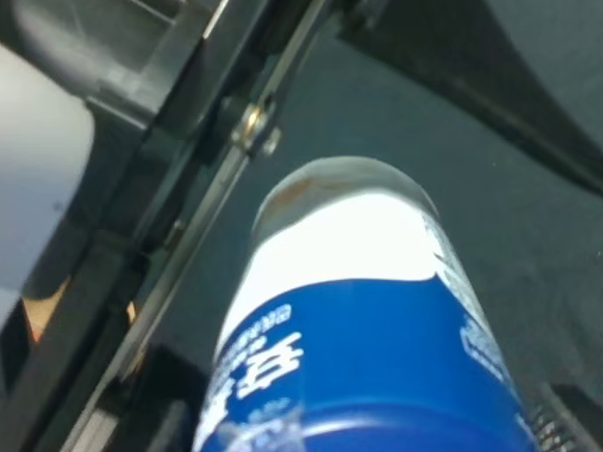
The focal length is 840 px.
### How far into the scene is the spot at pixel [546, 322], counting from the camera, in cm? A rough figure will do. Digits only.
42

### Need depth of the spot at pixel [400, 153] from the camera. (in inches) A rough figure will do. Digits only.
19

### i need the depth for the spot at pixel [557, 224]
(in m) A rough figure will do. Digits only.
0.43

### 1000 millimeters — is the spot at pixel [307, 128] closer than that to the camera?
yes

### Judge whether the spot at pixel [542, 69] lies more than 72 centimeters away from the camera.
no

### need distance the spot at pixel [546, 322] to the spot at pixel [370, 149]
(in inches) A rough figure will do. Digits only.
6

